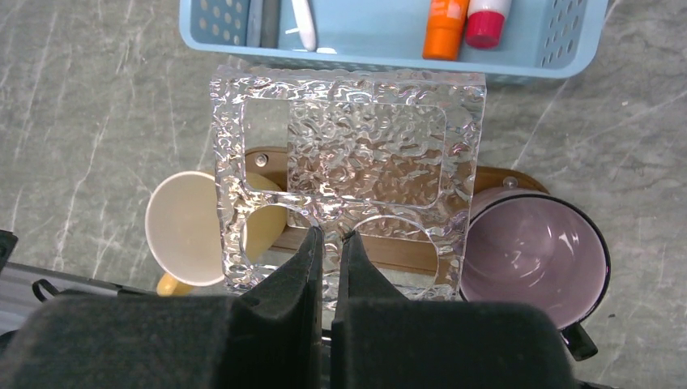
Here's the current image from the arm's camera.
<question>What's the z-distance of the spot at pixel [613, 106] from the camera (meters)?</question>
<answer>0.289 meters.</answer>
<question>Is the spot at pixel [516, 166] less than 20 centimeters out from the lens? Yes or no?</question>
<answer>No.</answer>
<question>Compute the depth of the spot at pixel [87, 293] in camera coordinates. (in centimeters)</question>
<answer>43.4 centimeters.</answer>
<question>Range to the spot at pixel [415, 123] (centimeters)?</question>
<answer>12.4 centimeters.</answer>
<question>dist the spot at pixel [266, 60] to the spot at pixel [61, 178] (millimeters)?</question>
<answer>323 millimeters.</answer>
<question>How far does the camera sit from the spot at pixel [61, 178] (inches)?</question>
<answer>16.8 inches.</answer>
